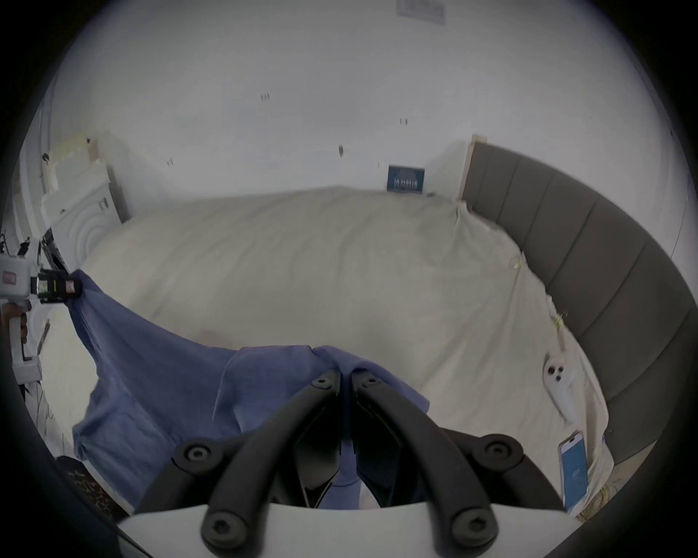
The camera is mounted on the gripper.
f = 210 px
(1) Determine whether the surface at 444,385 is positioned farther from the camera than the surface at 220,156. (Y/N)
Solution: N
(2) Determine whether the surface at 454,306 is positioned farther from the camera than the surface at 314,197. (Y/N)
Solution: N
(3) Determine whether the surface at 219,265 is positioned farther from the camera than the surface at 313,318. (Y/N)
Solution: Y
